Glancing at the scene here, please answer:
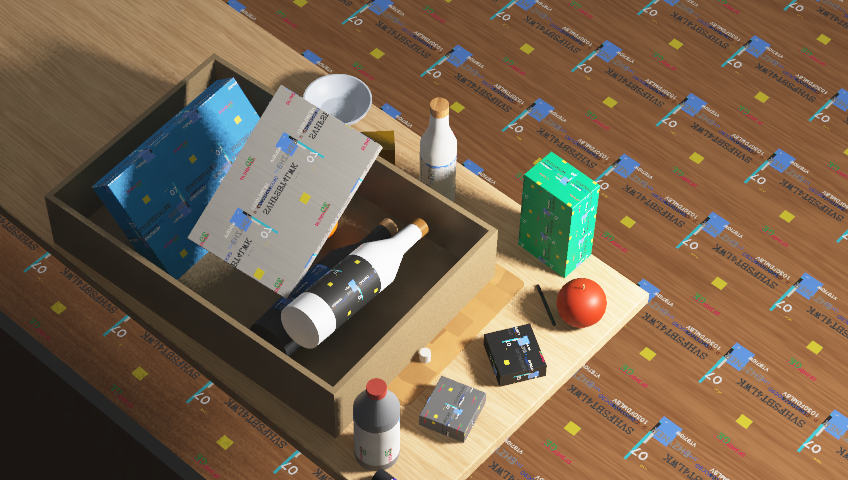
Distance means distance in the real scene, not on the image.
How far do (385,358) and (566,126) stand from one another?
1.750 m

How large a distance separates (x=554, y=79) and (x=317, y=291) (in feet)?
6.127

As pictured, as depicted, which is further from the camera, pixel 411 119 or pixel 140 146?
pixel 411 119

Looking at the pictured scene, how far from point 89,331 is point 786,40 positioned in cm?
181.6

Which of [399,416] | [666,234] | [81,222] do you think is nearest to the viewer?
[399,416]

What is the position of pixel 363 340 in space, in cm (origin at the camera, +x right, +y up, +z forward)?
(-9.5, -15.8, 323.3)

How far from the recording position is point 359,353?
3.217 m

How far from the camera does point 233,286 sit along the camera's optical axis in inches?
129.69

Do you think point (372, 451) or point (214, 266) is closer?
point (372, 451)

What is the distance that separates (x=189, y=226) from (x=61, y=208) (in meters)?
0.203

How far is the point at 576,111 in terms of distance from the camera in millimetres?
4796

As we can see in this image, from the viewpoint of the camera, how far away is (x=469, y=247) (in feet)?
10.806

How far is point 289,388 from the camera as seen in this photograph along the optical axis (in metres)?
3.116

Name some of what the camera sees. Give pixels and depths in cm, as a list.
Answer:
- bowl (340, 97): 354.8 cm

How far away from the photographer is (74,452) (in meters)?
3.016

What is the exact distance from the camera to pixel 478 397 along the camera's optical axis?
3.140 meters

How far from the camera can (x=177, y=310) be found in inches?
126.03

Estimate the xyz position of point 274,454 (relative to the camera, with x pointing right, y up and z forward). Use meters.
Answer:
(-0.307, -0.440, 4.206)
